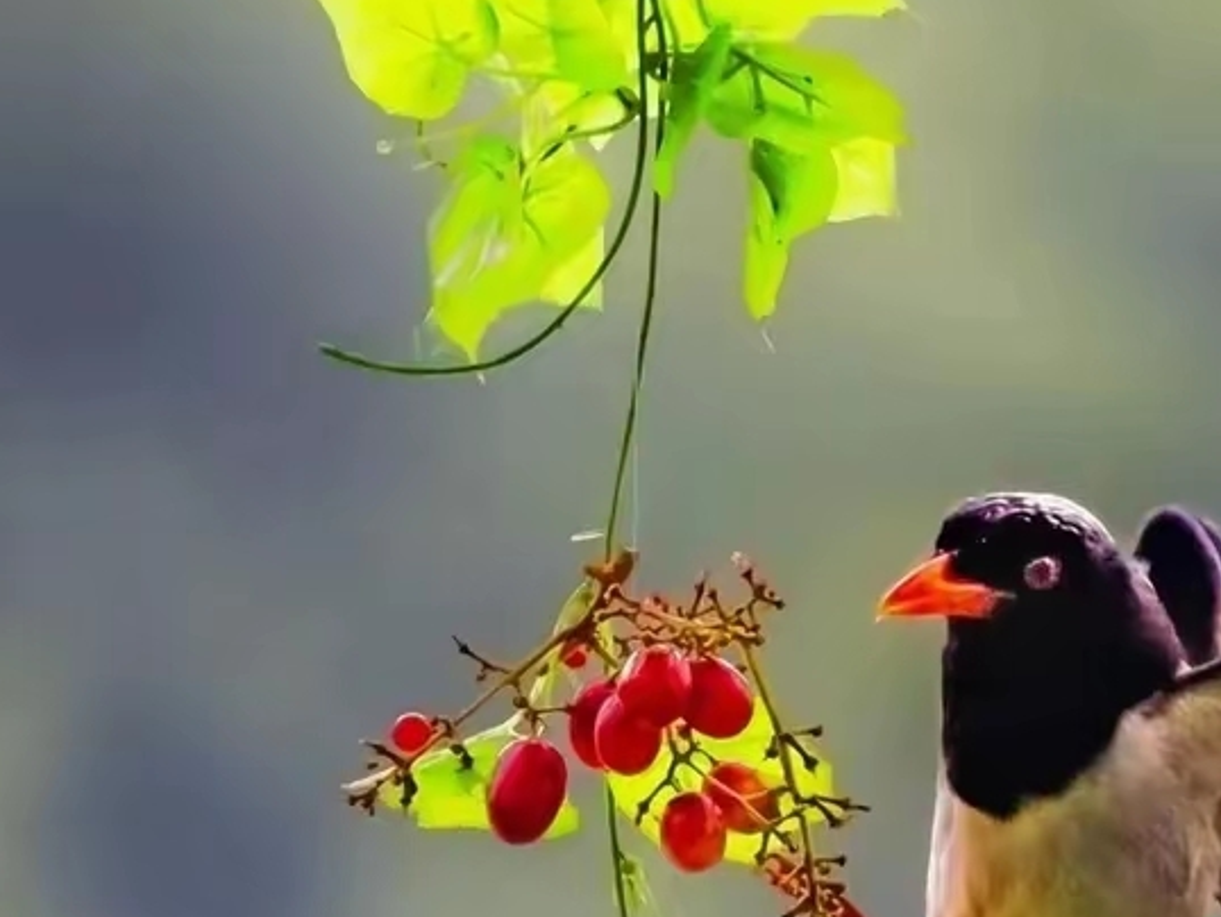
**Estimate the berry cluster at pixel (618, 720)'s real width, not how big it looks in the image. Measure in m.**
0.10 m wide.

**Give me the depth of the berry cluster at pixel (618, 720). Measure in m.**
I'd say 1.23 m.

